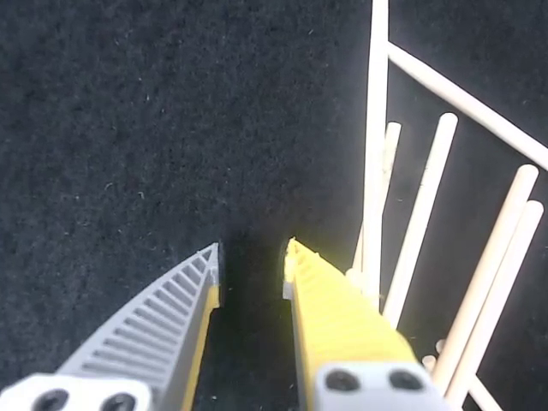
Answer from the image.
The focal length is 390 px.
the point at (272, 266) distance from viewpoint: 0.129 metres
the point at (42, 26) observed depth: 0.123 metres
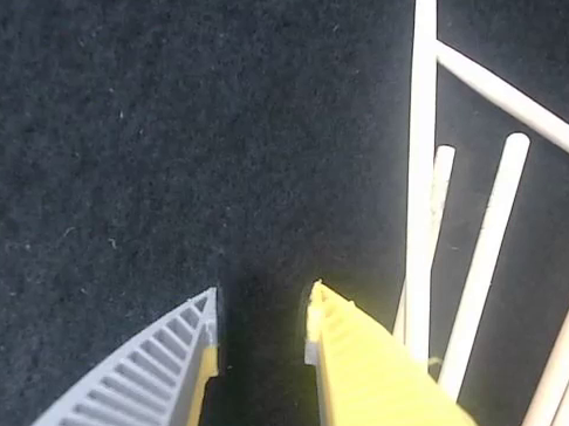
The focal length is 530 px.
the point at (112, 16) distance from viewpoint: 0.132 metres
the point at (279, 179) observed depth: 0.134 metres
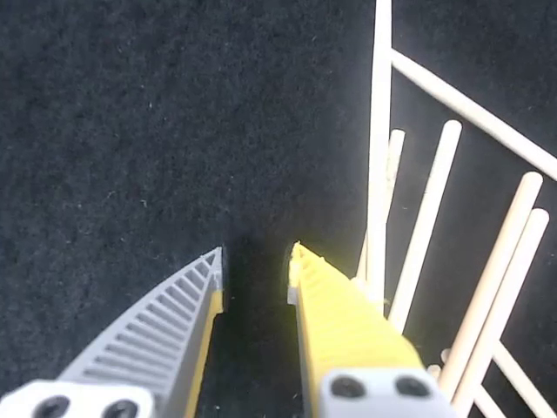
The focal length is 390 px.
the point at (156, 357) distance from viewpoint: 0.083 metres
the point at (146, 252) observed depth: 0.126 metres
